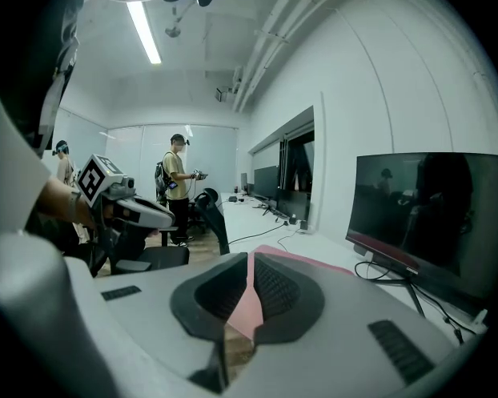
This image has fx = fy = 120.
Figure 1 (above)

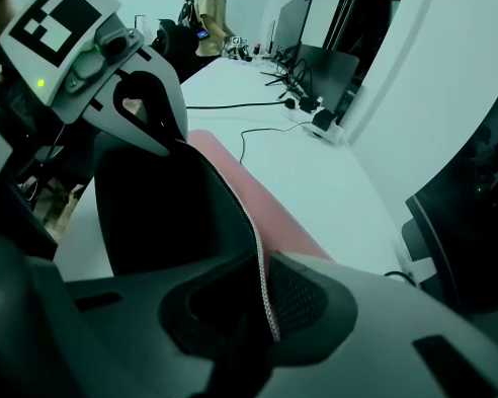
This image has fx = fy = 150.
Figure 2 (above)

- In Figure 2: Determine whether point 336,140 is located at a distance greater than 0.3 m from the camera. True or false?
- True
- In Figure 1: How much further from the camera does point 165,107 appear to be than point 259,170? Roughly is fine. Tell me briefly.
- Looks like 0.7 m.
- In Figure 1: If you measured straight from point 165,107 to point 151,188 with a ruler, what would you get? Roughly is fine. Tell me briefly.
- Around 2.0 m.
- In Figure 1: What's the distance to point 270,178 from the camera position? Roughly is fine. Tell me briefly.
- Around 1.1 m.
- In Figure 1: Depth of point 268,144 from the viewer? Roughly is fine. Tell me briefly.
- Depth: 2.1 m.
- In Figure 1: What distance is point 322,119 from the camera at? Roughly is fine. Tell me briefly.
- Somewhere near 0.7 m.
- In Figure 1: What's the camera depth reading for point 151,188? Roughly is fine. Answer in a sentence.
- Point 151,188 sits about 2.4 m away.
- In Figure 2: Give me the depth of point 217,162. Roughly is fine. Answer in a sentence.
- I'd estimate 0.3 m.
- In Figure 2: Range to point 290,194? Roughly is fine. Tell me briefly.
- Close to 0.3 m.
